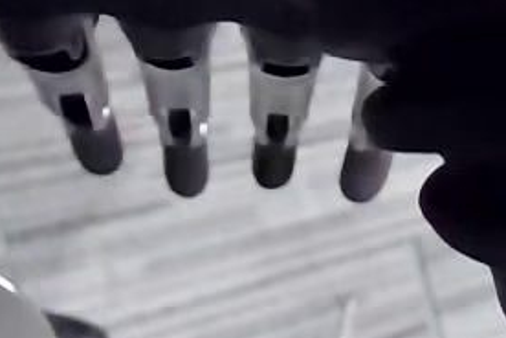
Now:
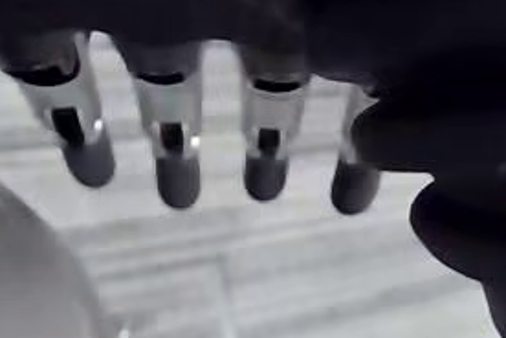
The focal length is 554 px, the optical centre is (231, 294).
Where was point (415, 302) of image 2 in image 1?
out of view
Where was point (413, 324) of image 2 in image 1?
out of view
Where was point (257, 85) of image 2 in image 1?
on the gripper
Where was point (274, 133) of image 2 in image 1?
on the gripper
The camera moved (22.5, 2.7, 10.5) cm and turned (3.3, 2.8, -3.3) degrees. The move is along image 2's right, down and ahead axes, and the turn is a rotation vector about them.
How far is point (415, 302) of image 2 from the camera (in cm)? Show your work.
Same point in image 1: out of view, so can't triangulate
Depth by eye: about 75.2 cm
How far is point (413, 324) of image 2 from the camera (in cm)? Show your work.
Same point in image 1: out of view, so can't triangulate
Depth by eye: about 74.8 cm
